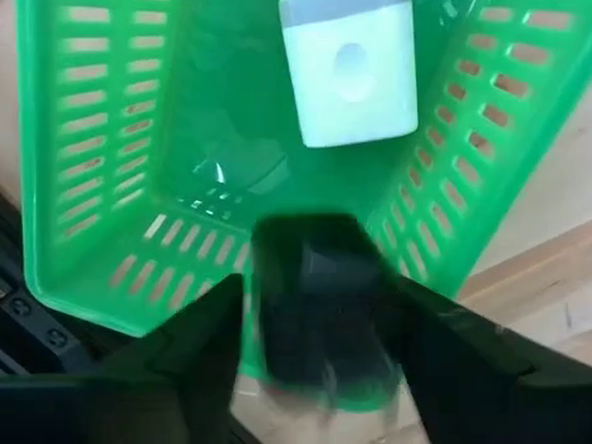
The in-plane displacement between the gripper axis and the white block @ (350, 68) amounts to 0.7cm right and 5.7cm up.
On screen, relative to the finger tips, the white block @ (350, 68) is higher.
